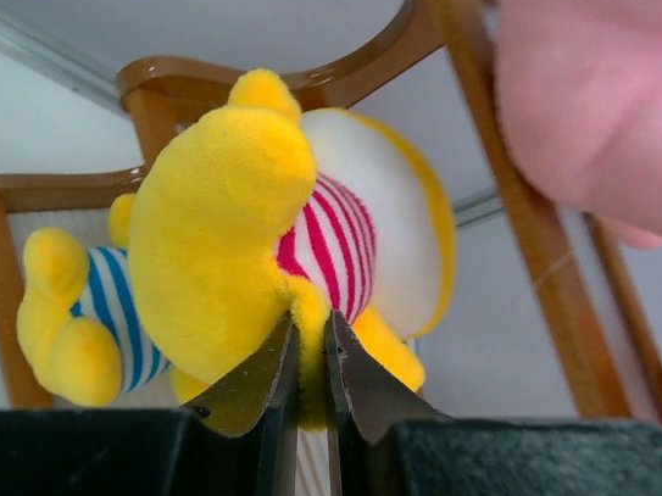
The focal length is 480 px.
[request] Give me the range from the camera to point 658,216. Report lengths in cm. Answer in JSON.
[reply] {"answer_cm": 12.2}
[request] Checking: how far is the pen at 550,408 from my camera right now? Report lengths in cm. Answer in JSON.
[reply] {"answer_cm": null}
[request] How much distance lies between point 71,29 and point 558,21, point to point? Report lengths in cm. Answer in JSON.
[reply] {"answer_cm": 42.9}
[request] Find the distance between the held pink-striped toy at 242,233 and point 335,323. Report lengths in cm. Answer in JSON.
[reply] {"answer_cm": 3.6}
